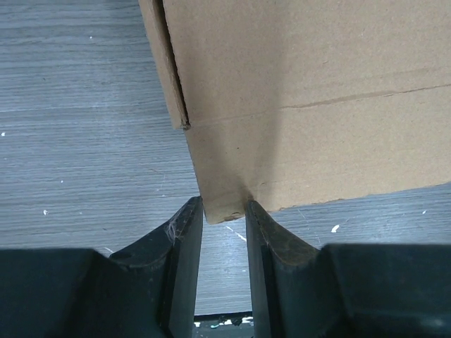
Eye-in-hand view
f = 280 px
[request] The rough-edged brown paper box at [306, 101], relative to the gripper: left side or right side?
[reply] Right, no doubt.
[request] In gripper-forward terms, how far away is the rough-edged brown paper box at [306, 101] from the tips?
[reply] The rough-edged brown paper box at [306, 101]: 12 millimetres.
